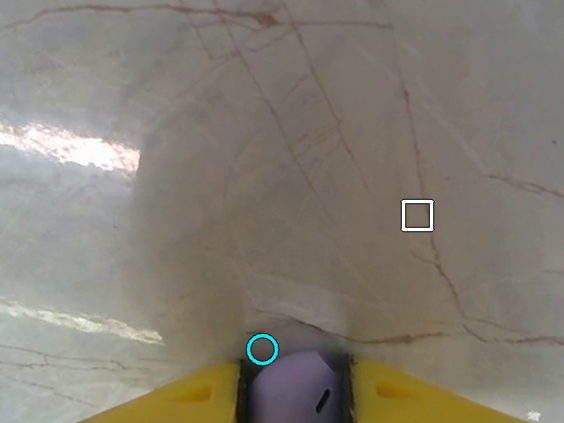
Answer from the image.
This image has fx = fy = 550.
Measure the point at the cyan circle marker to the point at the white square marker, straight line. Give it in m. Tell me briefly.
It comes to 0.03 m.
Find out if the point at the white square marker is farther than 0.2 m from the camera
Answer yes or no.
no
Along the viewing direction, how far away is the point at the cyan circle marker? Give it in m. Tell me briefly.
0.09 m, roughly.
